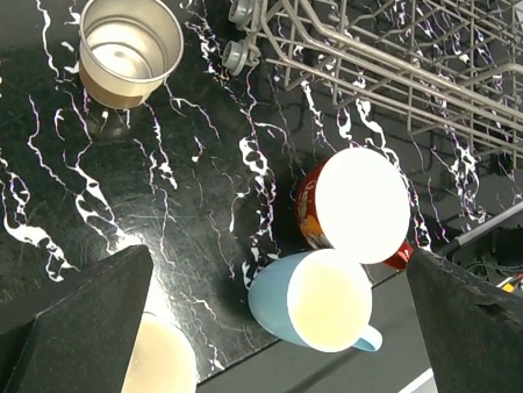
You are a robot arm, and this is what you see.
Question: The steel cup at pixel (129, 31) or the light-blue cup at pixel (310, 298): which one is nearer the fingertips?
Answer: The light-blue cup.

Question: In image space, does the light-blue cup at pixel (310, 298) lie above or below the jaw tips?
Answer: Below.

